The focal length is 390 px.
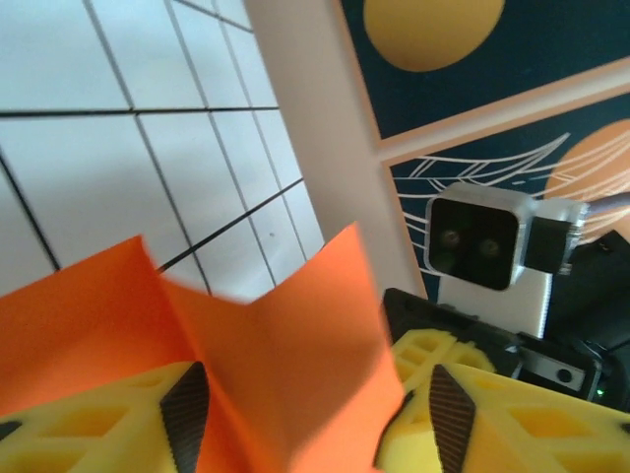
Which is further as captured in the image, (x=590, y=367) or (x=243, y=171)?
(x=243, y=171)

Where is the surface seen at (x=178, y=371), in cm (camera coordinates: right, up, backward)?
(-2.9, -2.9, -8.4)

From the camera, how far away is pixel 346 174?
2.027 ft

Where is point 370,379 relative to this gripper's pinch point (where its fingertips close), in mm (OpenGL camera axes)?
(15, -5, -14)

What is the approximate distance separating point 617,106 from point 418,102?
0.255 metres

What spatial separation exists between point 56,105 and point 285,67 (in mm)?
436

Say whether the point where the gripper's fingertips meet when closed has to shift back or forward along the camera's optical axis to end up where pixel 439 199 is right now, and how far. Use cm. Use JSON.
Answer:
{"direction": "forward", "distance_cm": 8.5}

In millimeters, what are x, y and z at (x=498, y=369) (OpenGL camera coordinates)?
(74, -52, -155)

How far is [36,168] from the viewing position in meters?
0.184

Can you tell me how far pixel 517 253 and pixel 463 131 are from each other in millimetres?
446

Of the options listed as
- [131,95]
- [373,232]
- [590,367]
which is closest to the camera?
[590,367]

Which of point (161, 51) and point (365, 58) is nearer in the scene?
point (161, 51)

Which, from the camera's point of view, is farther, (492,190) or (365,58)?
(365,58)

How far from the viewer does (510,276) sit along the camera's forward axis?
175mm

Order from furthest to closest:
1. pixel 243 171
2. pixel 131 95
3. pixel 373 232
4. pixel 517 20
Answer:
pixel 373 232 → pixel 517 20 → pixel 243 171 → pixel 131 95

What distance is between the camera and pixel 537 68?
518mm

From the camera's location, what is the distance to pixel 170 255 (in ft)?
0.846

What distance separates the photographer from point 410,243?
63.0 cm

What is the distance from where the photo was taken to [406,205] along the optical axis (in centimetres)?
61.4

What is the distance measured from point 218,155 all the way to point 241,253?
90 mm

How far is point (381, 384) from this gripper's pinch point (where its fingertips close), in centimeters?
3.0

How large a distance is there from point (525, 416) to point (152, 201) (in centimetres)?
23.9

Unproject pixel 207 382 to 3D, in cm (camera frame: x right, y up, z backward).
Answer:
(-2.6, -3.5, -9.4)

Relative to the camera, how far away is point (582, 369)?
170 mm

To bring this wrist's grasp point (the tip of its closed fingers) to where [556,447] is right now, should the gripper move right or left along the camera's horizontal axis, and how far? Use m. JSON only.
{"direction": "right", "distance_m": 0.035}

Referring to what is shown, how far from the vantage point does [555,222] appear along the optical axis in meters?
0.163

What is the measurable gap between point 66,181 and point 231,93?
242 mm
